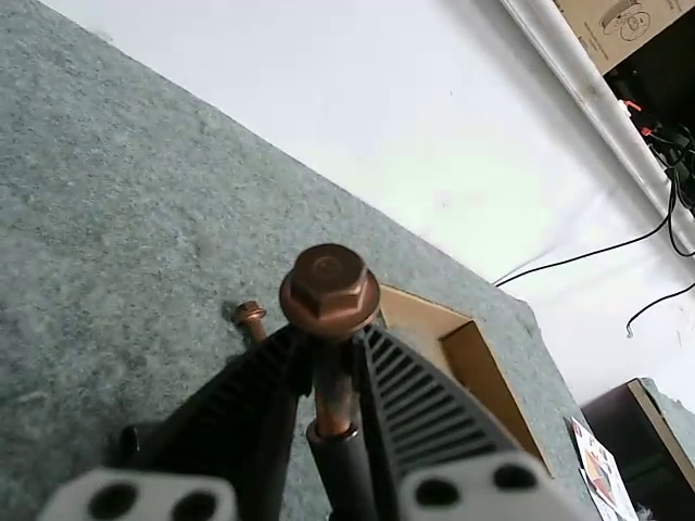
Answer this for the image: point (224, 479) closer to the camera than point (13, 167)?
yes
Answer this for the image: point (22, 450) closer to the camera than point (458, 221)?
yes
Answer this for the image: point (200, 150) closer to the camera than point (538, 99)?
yes
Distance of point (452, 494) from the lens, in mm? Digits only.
75
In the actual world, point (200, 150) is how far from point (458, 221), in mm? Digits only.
386
